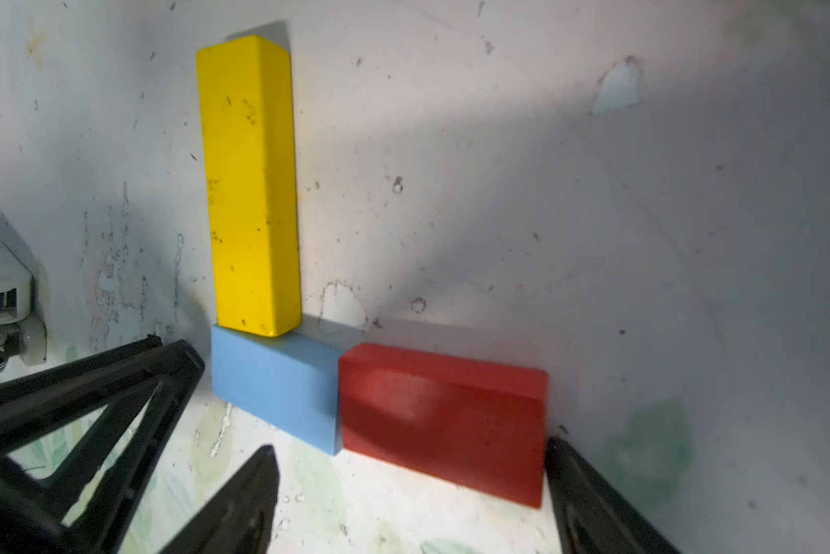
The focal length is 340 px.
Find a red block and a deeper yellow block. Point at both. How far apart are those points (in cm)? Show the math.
Red block: pixel (447, 416), depth ~ 9.0 cm
Deeper yellow block: pixel (245, 67), depth ~ 10.5 cm
Gap across the image ~ 11.2 cm
Depth gap = 10.5 - 9.0 = 1.5 cm
Distance = sqrt(gap across the image**2 + depth gap**2) = sqrt(11.2**2 + 1.5**2) = 11.3 cm
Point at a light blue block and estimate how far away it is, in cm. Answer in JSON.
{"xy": [275, 376], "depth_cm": 11.7}
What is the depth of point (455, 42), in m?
0.091
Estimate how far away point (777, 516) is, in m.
0.076
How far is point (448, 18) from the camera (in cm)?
9.1
